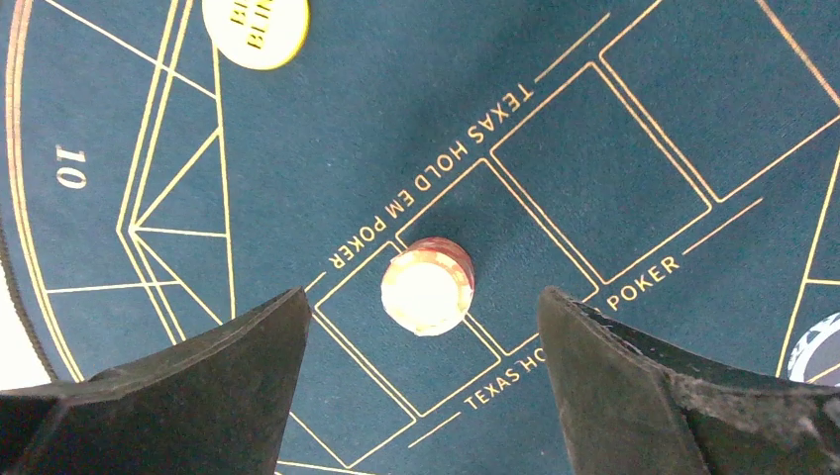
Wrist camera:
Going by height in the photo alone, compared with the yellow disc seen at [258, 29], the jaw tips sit lower.
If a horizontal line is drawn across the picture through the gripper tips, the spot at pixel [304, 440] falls below it.
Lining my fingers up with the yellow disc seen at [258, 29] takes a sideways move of 7.8 cm to the left.
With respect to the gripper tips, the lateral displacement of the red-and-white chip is 0.4 cm to the right.
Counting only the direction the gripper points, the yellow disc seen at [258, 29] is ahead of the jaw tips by 12.5 cm.
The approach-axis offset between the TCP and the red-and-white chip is 2.6 cm.
